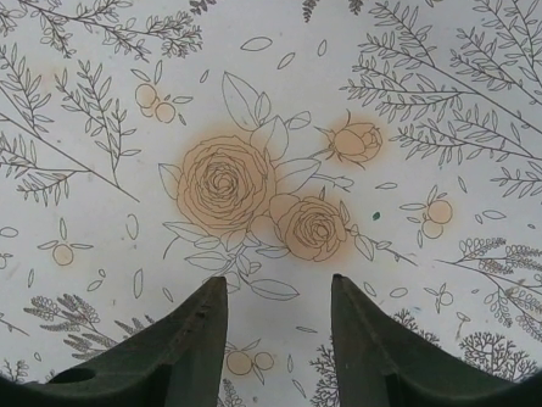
distance from camera to the spot at (147, 317) (cm): 20.7
sensor-to-spot at (94, 96) distance (cm): 20.0
camera depth of the spot at (366, 233) (cm): 19.7
